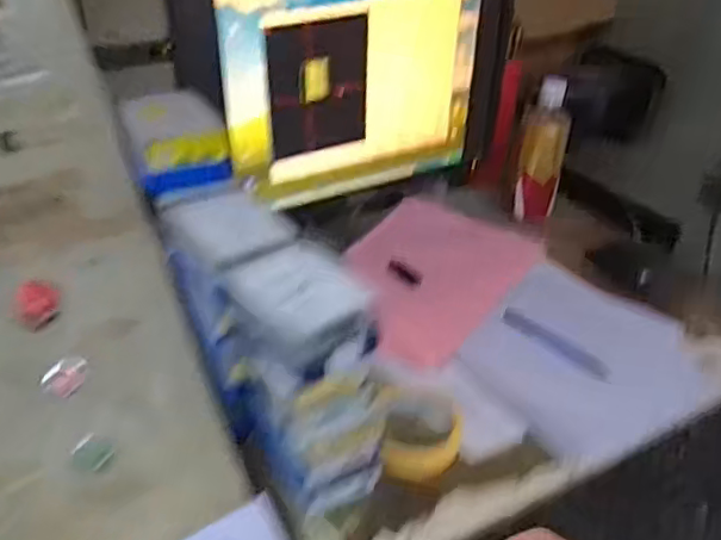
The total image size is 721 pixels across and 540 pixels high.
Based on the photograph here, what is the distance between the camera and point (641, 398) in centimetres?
68.5

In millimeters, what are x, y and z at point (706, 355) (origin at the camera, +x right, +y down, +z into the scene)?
(379, 98, 752)

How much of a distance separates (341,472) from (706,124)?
137.4 centimetres

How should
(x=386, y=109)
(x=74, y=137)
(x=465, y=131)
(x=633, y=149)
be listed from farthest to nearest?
(x=633, y=149), (x=465, y=131), (x=386, y=109), (x=74, y=137)

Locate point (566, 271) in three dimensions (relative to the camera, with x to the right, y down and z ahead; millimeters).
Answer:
(262, 6, 875)

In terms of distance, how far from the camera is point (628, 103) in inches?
67.99

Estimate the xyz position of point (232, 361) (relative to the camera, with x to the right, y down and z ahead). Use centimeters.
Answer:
(-11.2, 8.2, 57.1)

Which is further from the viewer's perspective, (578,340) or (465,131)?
(465,131)

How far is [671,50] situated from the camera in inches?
63.77

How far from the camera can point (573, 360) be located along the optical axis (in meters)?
0.729

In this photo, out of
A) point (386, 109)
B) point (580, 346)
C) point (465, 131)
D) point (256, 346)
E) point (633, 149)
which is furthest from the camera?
point (633, 149)

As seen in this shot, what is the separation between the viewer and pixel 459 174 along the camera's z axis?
99.5 centimetres

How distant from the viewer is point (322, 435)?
1.682 ft

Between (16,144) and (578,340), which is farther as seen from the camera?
(578,340)

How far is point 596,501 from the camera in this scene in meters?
0.670

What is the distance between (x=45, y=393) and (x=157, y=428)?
0.104 meters

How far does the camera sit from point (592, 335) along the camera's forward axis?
765 millimetres

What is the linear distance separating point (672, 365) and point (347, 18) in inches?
20.42

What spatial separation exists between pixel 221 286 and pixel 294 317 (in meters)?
0.090

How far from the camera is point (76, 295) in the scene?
586mm

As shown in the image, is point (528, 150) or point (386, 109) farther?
point (528, 150)

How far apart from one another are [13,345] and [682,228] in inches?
60.46

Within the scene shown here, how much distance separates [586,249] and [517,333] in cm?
22.1
